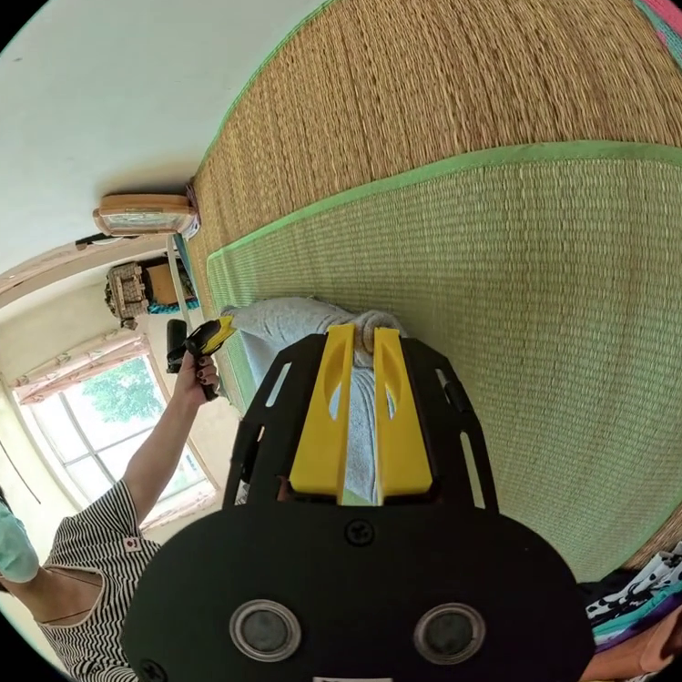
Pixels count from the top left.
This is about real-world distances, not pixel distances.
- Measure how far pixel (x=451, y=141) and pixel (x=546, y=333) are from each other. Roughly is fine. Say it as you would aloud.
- Sixteen centimetres.
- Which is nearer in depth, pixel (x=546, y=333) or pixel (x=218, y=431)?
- Pixel (x=546, y=333).
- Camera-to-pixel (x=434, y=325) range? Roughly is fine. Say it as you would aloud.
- Twenty-one centimetres.
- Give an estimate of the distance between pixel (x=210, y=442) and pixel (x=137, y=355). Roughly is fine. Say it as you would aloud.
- One hundred fifty-four centimetres.
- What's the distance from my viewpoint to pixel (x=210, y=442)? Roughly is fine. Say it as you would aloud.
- Three hundred sixteen centimetres.
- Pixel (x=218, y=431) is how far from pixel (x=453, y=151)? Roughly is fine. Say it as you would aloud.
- Three hundred eighty-two centimetres.
